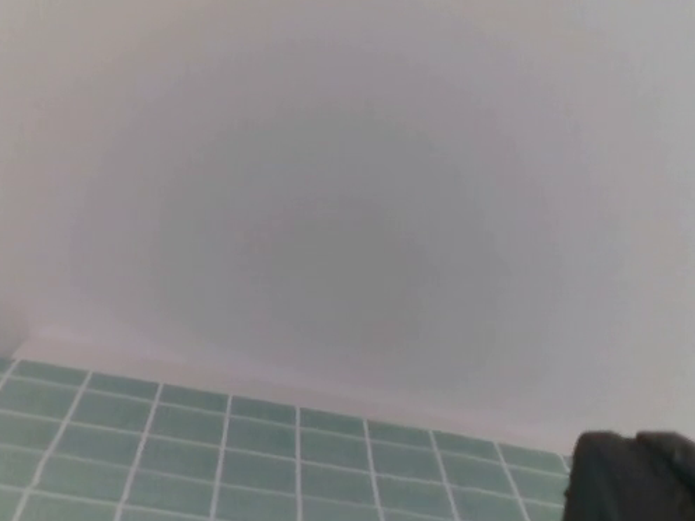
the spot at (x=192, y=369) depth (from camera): 0.685 m
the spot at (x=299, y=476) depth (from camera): 0.586 m
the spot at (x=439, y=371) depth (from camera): 0.684 m
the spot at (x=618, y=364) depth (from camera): 0.683 m
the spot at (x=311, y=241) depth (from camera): 0.637 m
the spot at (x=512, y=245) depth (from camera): 0.643 m
